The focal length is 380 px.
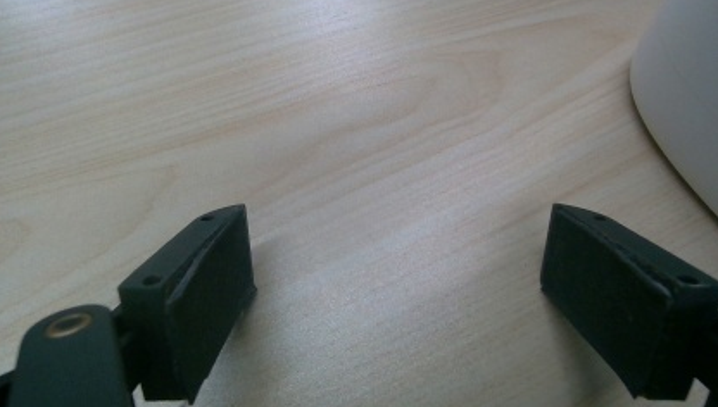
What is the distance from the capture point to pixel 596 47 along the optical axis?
15.9 centimetres

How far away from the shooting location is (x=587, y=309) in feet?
0.266

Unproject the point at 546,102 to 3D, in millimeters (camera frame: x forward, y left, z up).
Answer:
(145, -73, 39)

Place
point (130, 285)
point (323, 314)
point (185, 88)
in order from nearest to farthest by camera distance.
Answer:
1. point (130, 285)
2. point (323, 314)
3. point (185, 88)

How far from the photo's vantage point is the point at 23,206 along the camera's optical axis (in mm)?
129

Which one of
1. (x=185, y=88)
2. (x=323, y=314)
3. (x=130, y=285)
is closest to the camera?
(x=130, y=285)

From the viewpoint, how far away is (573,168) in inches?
5.24

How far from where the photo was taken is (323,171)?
0.436 feet

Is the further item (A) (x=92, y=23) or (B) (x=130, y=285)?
(A) (x=92, y=23)

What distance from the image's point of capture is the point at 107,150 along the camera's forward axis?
0.138 m

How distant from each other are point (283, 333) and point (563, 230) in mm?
81

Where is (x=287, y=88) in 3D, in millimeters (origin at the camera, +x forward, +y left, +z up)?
(149, 28, 46)

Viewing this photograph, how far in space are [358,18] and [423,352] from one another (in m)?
0.141

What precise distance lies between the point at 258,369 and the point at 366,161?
75 mm

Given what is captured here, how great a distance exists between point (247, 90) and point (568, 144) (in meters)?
0.125

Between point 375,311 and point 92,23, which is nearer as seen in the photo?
point 375,311

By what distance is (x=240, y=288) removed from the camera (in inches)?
3.50

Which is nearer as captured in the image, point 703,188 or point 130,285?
point 130,285

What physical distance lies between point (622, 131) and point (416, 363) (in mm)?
115

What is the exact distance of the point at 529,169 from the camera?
133 millimetres

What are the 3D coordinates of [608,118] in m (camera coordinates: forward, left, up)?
(0.143, -0.096, 0.033)

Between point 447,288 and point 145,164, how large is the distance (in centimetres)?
11.4

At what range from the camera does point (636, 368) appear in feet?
0.225
